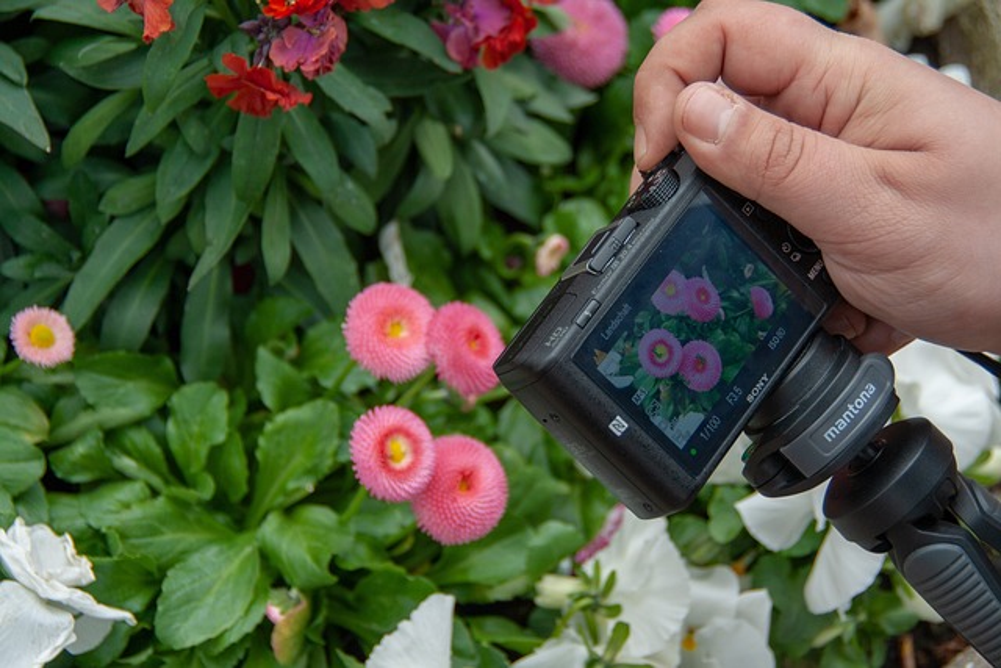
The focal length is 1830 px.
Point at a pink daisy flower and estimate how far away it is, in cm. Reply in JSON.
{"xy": [462, 492], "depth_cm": 68.4}
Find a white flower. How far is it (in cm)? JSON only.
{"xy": [832, 553], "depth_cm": 72.1}
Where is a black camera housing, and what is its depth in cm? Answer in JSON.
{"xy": [667, 334], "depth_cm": 59.1}
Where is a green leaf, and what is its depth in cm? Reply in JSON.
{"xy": [165, 529], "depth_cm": 69.9}
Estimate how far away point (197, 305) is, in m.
0.745
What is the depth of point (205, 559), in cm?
69.4
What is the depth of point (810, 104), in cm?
63.7
